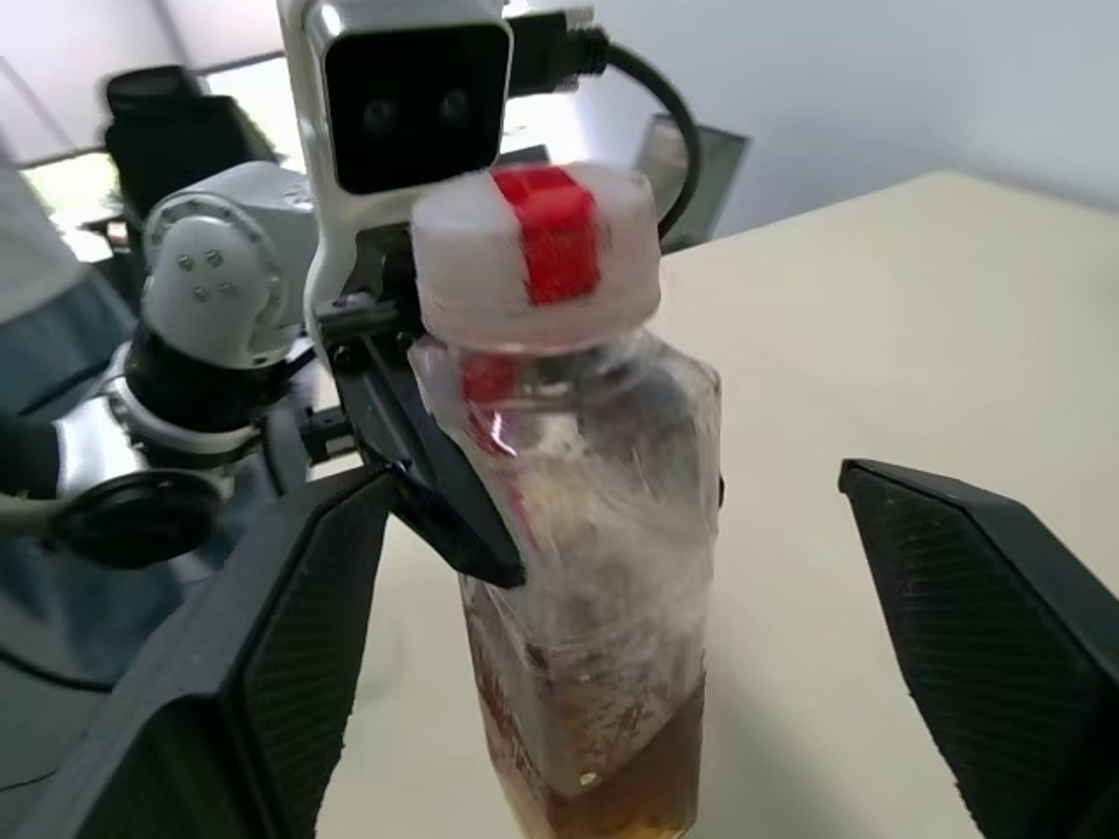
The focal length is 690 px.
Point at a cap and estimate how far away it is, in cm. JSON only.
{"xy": [539, 242], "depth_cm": 9.2}
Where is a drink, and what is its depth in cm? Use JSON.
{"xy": [604, 789], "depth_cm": 16.2}
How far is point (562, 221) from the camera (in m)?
0.092
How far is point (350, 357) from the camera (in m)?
0.156
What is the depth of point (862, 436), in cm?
43.4
